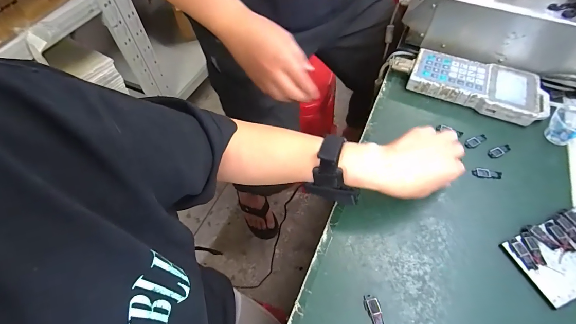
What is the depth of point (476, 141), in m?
0.457
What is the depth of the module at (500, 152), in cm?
44.8
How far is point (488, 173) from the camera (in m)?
0.426
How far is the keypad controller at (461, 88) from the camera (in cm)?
51.1
